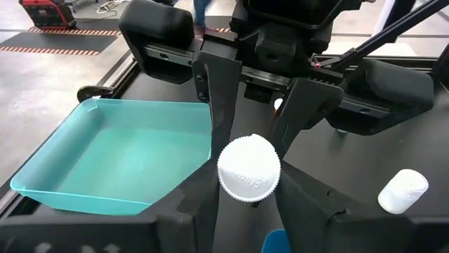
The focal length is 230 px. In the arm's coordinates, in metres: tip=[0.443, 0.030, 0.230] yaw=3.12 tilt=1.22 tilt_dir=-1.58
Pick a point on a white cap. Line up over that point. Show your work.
White cap: at (250, 169)
Going straight down, the gripper lands at: (247, 168)
Offset right in the image ≈ 0.000 m
Offset up in the image ≈ -0.012 m
Image right, in the arm's axes = (cos(yaw), sin(yaw)) = (cos(3.12), sin(3.12)) = (-1.000, 0.022)
Image up, in the arm's axes = (-sin(yaw), cos(yaw)) = (-0.022, -1.000)
Move = offset right × image right + offset up × image up = 0.000 × (-1.000, 0.022) + (-0.012) × (-0.022, -1.000) = (0.000, 0.012) m
Target = tip + move = (0.443, 0.030) + (0.000, 0.012) = (0.443, 0.042) m
Length of the move = √(0.000² + 0.012²) = 0.012 m
Lined up already (within 0.02 m)? 0.012 < 0.02, so yes
